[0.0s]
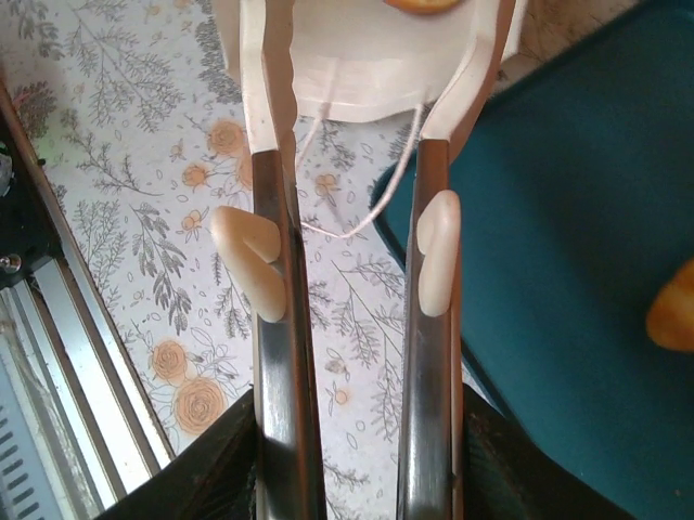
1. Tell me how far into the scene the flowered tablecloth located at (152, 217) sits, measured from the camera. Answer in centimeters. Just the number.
33.1
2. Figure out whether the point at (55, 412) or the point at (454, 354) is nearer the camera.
point at (454, 354)
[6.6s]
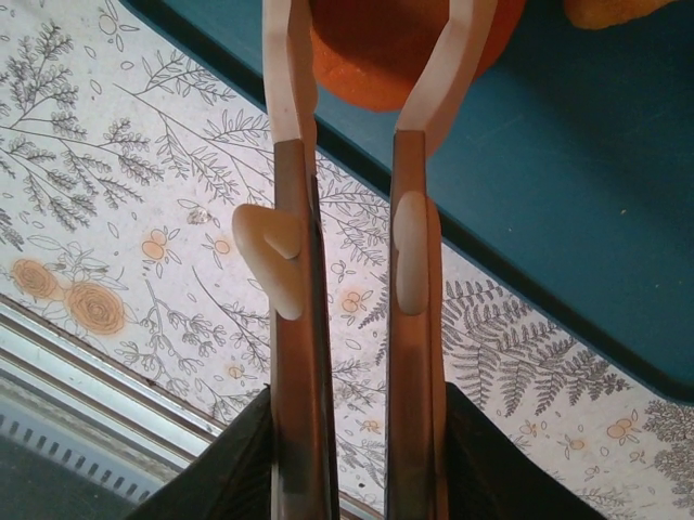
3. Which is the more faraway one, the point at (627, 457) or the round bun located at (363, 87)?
point at (627, 457)
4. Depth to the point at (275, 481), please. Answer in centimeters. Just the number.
7.6
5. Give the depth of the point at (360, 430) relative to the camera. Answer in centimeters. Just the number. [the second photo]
28.1
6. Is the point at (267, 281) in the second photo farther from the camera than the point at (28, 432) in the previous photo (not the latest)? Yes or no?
no
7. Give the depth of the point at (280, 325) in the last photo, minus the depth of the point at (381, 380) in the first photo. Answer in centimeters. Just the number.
-19.9
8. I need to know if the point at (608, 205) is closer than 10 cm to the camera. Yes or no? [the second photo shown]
no
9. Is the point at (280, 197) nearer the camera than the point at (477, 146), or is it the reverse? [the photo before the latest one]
point at (280, 197)
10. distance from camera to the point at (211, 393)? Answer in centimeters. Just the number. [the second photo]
28.4
